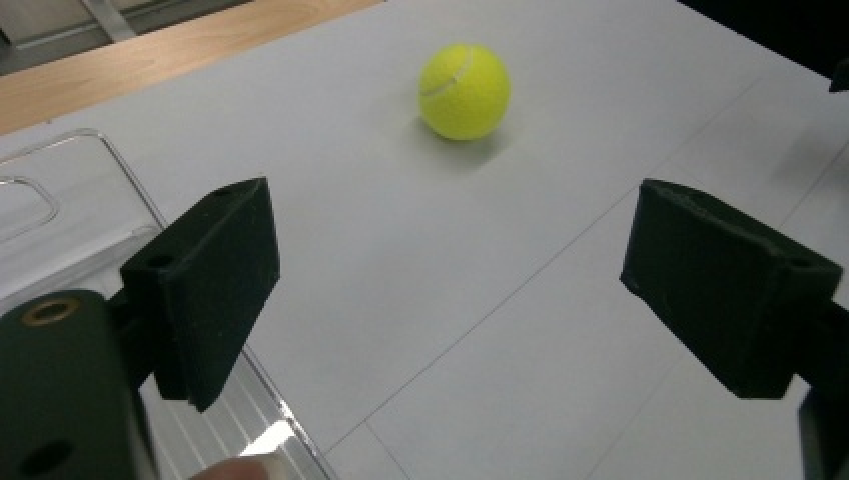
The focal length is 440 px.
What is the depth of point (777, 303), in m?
0.066
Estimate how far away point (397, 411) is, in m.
0.217
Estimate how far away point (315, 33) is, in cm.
39.0
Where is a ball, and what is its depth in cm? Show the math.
Position in the image: (463, 91)
Endpoints: (464, 45), (464, 141)
Size in pixels = 141 - 45 = 96 px
Actual size ≈ 6.4 cm
Distance from the camera = focal length × actual size / size in pixels = 440 × 6.4 / 96 = 29.3 cm
